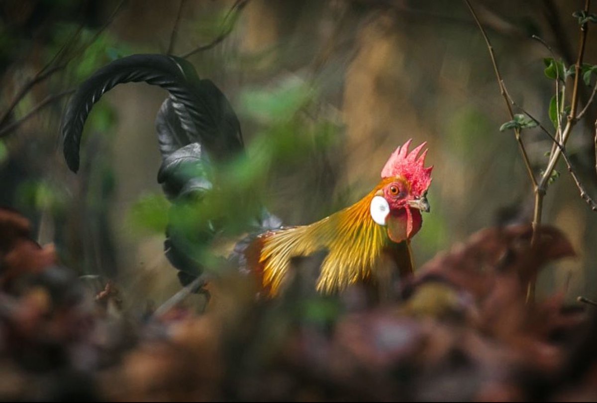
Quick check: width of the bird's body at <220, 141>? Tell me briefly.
The width across the bird's body at <220, 141> works out to 0.2 meters.

